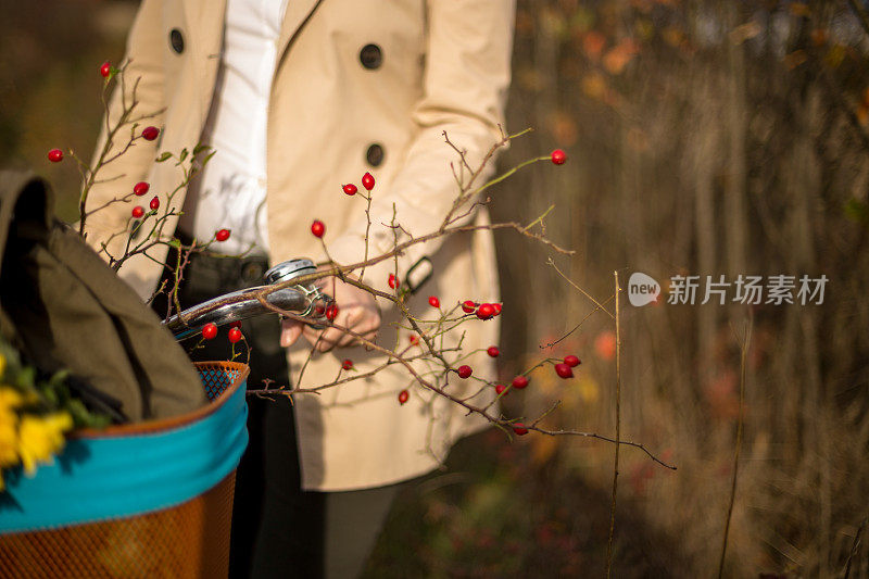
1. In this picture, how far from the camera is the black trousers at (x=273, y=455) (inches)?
That's 41.6 inches.
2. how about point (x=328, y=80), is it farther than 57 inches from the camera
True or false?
False.
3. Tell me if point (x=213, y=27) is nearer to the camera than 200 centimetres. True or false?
True.
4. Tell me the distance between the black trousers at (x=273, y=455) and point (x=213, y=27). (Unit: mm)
They're about 495 millimetres apart.
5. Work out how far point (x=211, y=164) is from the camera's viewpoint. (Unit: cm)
102.5 centimetres.
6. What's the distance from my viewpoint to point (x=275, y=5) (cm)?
The camera is 97.5 centimetres from point (x=275, y=5).
